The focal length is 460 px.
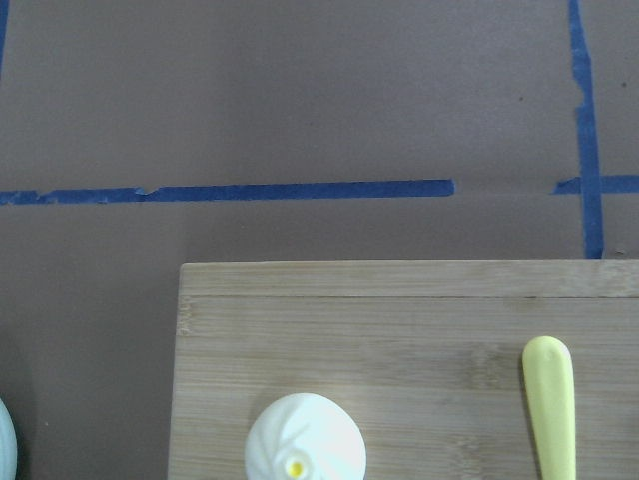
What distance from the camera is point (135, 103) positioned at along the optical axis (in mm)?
315

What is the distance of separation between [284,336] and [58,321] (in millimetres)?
157

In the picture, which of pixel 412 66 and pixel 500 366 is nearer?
pixel 500 366

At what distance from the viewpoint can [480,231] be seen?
0.856 feet

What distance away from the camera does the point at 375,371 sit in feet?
0.798

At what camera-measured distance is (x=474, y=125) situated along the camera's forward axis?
0.271 m

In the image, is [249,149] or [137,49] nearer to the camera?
[249,149]

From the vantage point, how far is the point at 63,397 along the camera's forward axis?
0.292m

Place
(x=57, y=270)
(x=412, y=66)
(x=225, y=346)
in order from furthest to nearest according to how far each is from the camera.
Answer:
(x=57, y=270) > (x=412, y=66) > (x=225, y=346)

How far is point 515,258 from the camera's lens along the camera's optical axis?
0.837ft

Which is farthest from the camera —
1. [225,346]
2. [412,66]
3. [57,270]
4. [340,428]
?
[57,270]

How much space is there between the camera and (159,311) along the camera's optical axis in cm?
28.9

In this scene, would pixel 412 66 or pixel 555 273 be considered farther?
pixel 412 66

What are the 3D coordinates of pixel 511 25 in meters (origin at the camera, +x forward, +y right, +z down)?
(0.276, 0.114, -0.127)

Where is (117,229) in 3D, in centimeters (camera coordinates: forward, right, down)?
(30.3, -13.3, -0.6)

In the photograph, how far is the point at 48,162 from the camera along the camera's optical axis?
1.049 ft

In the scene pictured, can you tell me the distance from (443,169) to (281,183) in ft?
0.323

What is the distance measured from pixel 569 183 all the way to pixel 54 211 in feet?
1.064

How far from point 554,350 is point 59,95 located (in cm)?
35.1

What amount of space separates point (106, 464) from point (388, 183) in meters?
0.241

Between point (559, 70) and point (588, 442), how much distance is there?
0.200 m

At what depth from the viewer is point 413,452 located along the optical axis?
23.4 cm

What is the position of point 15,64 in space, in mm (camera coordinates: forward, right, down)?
(338, -225, -128)
